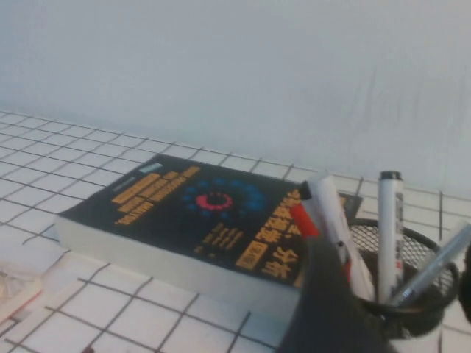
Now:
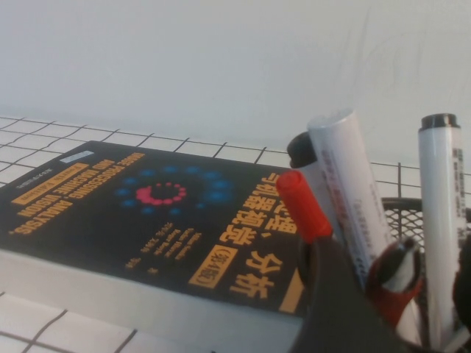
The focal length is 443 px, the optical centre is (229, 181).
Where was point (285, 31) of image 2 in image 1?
[313, 75]
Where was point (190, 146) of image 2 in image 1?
[232, 160]
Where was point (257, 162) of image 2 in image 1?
[285, 177]
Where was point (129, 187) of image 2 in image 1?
[191, 195]
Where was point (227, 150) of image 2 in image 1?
[262, 165]
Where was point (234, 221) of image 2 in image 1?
[266, 225]
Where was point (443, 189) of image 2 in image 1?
[389, 216]
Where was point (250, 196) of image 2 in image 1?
[278, 207]
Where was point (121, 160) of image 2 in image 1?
[183, 172]
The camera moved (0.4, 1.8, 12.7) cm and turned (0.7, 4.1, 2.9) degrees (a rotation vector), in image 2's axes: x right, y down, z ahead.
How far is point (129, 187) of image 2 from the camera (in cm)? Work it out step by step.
In image 1: (191, 195)
Lens distortion: small
Corrected for the turn = (191, 195) rotated by (-0.7, -4.1, -2.9) degrees = (160, 203)
Shift in x = 160 - 129 = 31 px
Pixels from centre = 160 - 229 = -69 px
Depth = (focal length * move right - pixels from centre * move ahead) / shift = (443 * 0.4 - (-69) * 12.7) / 31 = (177.2 - (-876.3)) / 31 = 1053.5 / 31 = 34.0 cm
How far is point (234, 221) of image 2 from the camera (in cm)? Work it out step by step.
In image 1: (266, 225)
Lens distortion: small
Corrected for the turn = (266, 225) rotated by (-0.7, -4.1, -2.9) degrees = (237, 229)
Shift in y = 229 - 221 = 8 px, too small to triangulate
Estimated depth: about 29.6 cm
